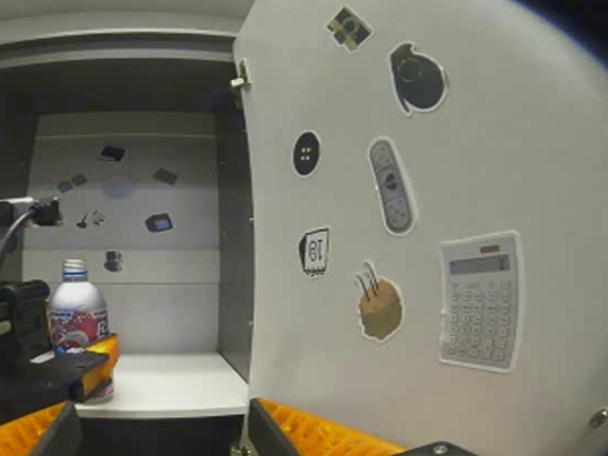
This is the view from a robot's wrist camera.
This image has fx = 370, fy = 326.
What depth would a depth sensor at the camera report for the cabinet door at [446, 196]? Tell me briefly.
15.0 centimetres from the camera.
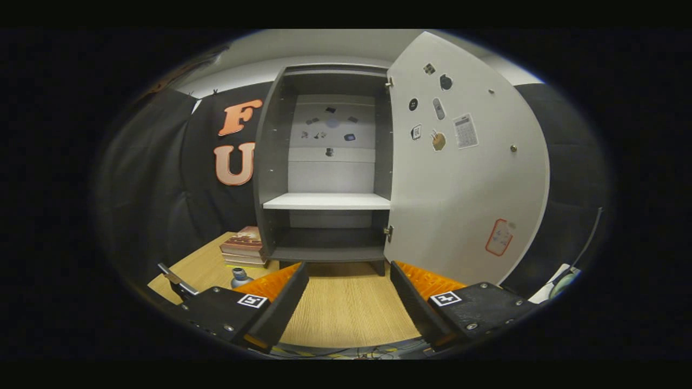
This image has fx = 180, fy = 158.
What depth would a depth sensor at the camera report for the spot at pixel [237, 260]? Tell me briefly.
54.6 centimetres from the camera.
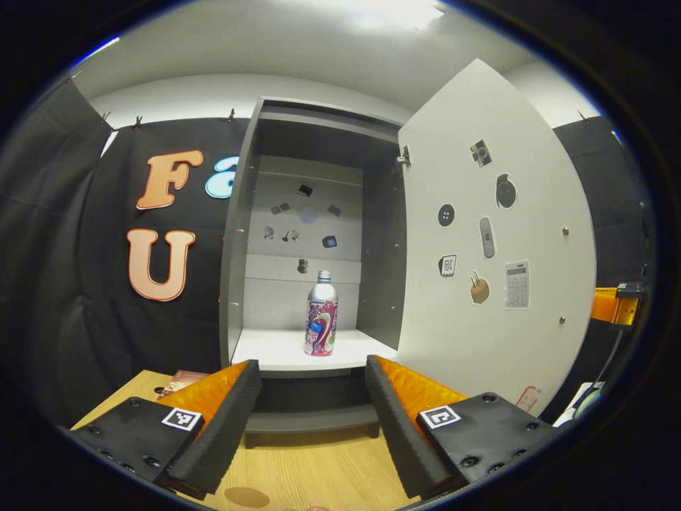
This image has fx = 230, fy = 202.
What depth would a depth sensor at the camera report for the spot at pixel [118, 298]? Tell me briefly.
59.3 centimetres from the camera.
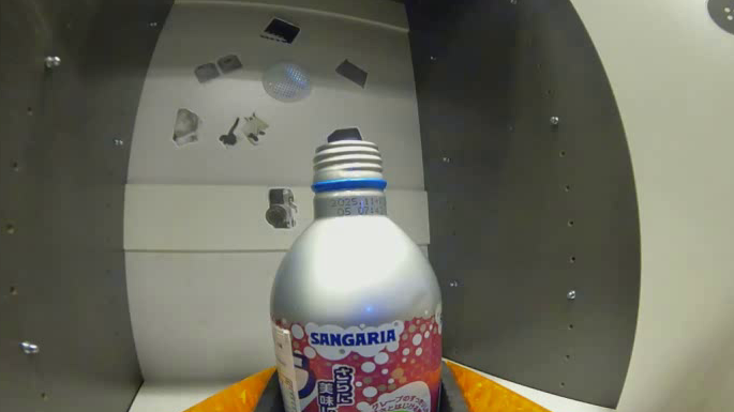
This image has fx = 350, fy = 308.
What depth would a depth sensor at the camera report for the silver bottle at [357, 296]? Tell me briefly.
9.7 centimetres from the camera.
